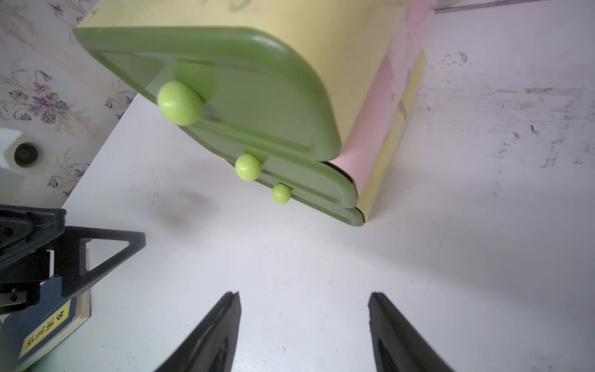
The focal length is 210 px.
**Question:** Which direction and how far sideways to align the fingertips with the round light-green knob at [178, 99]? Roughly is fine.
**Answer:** left 0.07 meters

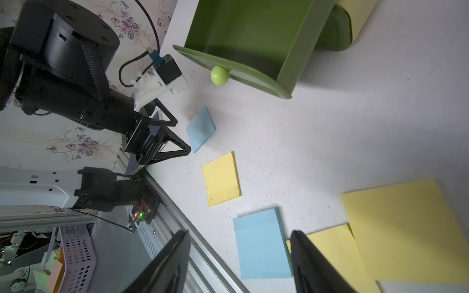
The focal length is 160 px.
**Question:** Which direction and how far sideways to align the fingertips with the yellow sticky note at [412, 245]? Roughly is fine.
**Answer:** right 0.16 meters

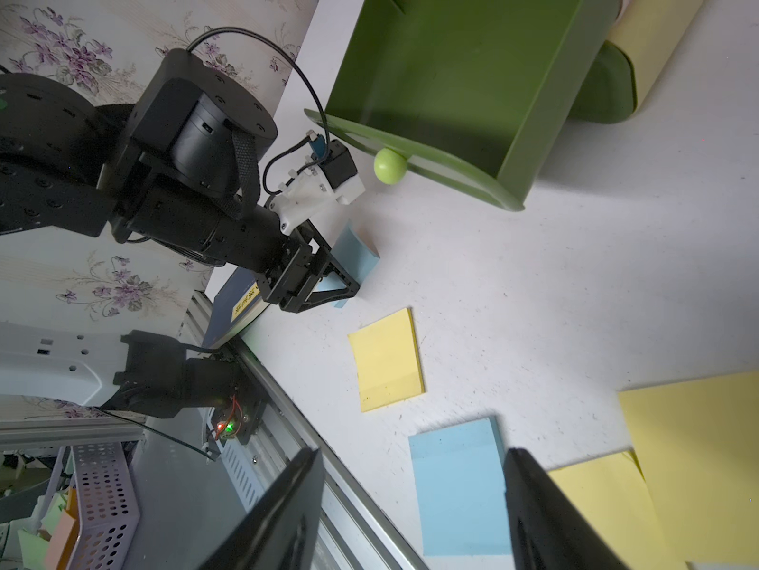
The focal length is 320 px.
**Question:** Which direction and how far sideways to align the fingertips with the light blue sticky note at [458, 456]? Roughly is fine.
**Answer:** right 0.04 meters

